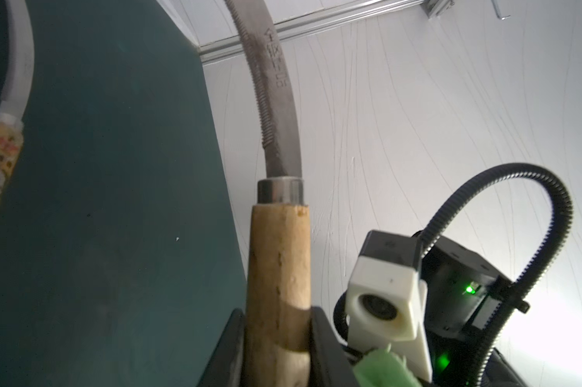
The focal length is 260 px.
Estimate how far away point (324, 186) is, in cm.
62.2
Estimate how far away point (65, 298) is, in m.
0.17
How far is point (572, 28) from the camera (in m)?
0.58
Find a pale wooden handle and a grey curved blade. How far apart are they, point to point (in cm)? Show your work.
Pale wooden handle: at (277, 303), depth: about 6.8 cm
Grey curved blade: at (275, 87), depth: about 8.1 cm
Offset in the image plane: about 5.7 cm
Depth offset = 8.1 - 6.8 = 1.3 cm
Straight-line distance = sqrt(offset in the image plane^2 + depth offset^2) = sqrt(5.7^2 + 1.3^2) = 5.8 cm
